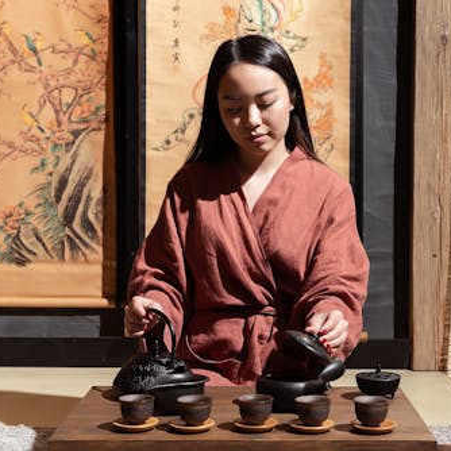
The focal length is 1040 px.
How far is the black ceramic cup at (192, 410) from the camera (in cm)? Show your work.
Edges: (176, 404), (212, 404)
True size ≈ 8.3 cm
Apparent size = 212 - 176 = 36 px
Distance = focal length * true size / apparent size = 1040 * 8.3 / 36 = 239.8 cm
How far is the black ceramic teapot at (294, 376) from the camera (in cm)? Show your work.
Edges: (326, 349), (273, 409)
True size ≈ 20.6 cm
Apparent size = sqrt((326 - 273)^2 + (409 - 349)^2) = 80 px
Distance = focal length * true size / apparent size = 1040 * 20.6 / 80 = 267.8 cm
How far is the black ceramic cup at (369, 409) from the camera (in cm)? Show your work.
Edges: (353, 403), (389, 403)
True size ≈ 8.6 cm
Apparent size = 389 - 353 = 36 px
Distance = focal length * true size / apparent size = 1040 * 8.6 / 36 = 248.4 cm
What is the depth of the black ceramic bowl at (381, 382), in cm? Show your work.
Edges: (355, 377), (400, 383)
True size ≈ 12.1 cm
Apparent size = sqrt((400 - 355)^2 + (383 - 377)^2) = 45 px
Distance = focal length * true size / apparent size = 1040 * 12.1 / 45 = 279.6 cm
